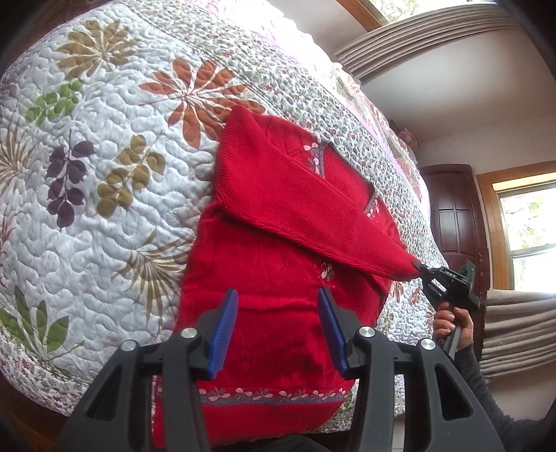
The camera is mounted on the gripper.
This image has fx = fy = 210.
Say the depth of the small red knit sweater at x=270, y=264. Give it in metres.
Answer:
Around 0.280 m.
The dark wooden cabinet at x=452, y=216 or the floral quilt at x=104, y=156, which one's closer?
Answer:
The floral quilt is in front.
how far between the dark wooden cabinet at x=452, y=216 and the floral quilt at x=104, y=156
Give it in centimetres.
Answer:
About 177.2 cm, straight-line.
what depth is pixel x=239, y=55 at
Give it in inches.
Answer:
I'd say 10.5 in.
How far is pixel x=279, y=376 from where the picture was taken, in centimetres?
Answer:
Depth: 27.8 cm.
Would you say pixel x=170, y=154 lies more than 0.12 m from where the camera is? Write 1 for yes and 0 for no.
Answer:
1
